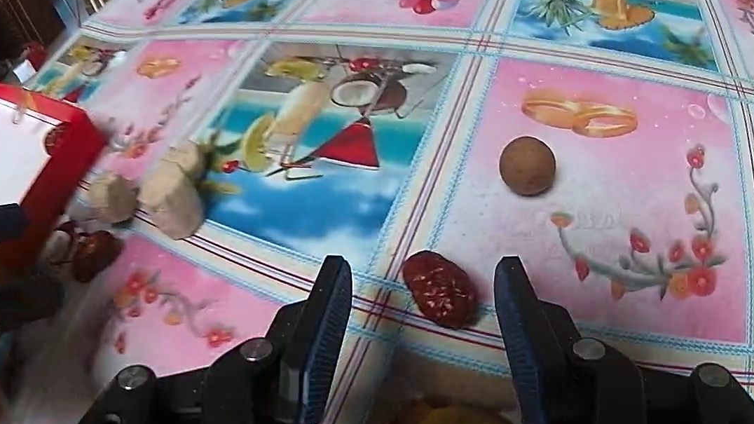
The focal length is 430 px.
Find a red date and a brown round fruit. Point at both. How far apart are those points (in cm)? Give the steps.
Red date: pixel (441, 286), depth ≈ 13.0 cm
Brown round fruit: pixel (526, 163), depth ≈ 15.3 cm
Offset in the image plane ≈ 5.0 cm
Depth offset = 15.3 − 13.0 = 2.3 cm
Straight-line distance = √(offset in the image plane² + depth offset²) = √(5.0² + 2.3²) = 5.5 cm
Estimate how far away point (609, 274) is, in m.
0.14
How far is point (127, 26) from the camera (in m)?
0.35
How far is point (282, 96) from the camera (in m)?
0.23
